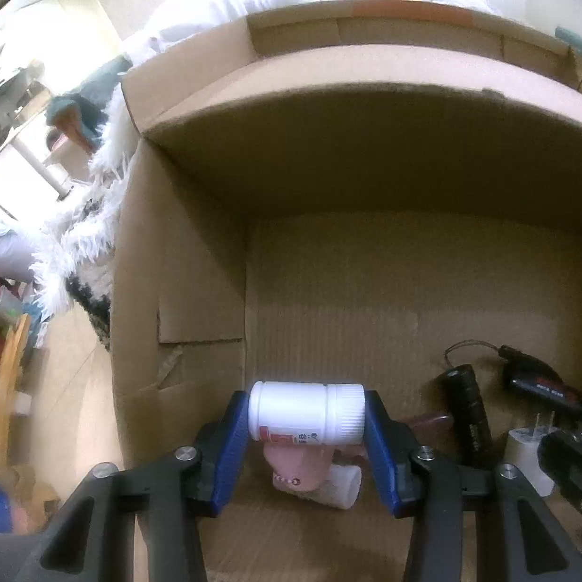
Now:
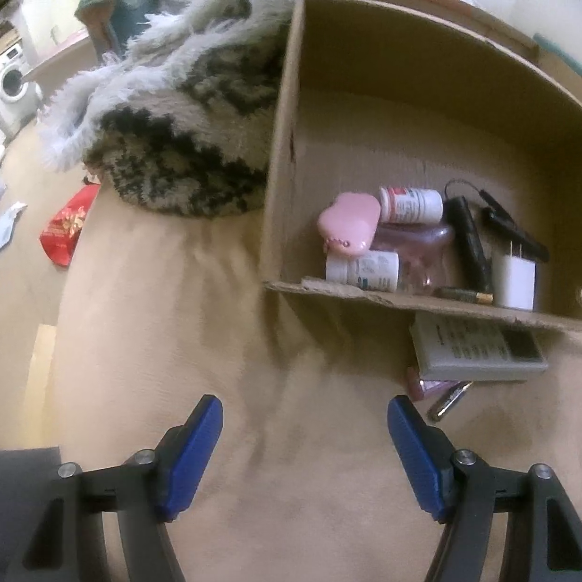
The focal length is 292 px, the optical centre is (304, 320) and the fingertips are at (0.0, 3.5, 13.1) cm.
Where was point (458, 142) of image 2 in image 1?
[472, 262]
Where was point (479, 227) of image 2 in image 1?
[492, 399]
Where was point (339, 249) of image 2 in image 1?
[287, 488]
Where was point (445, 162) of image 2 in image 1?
[451, 304]
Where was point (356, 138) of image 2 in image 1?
[319, 292]
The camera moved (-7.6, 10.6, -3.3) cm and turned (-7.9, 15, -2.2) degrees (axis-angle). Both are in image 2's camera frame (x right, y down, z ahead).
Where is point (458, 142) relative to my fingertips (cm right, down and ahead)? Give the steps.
Same point in image 1: (472, 262)
Lens distortion: too large to triangulate
Depth ≈ 19.8 cm
Right of the camera ≈ 13.8 cm
Down from the camera ≈ -16.0 cm
Offset = (right, down, depth) - fingertips = (13.8, -16.0, 19.8) - (0.0, 3.5, 13.1) = (13.8, -19.5, 6.7) cm
Would the fingertips close on that exact spot? no
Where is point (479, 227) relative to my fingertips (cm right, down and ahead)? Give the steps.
Same point in image 1: (492, 399)
Lens distortion: too large to triangulate
Depth ≈ 20.6 cm
Right of the camera ≈ 14.9 cm
Down from the camera ≈ -7.9 cm
Offset = (right, down, depth) - fingertips = (14.9, -7.9, 20.6) - (0.0, 3.5, 13.1) = (14.9, -11.4, 7.5) cm
Would the fingertips close on that exact spot? no
